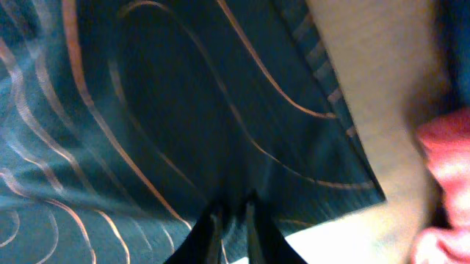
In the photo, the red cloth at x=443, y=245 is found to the right of the gripper.
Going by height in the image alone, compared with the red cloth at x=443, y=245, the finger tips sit higher.
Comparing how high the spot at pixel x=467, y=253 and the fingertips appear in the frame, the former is lower.
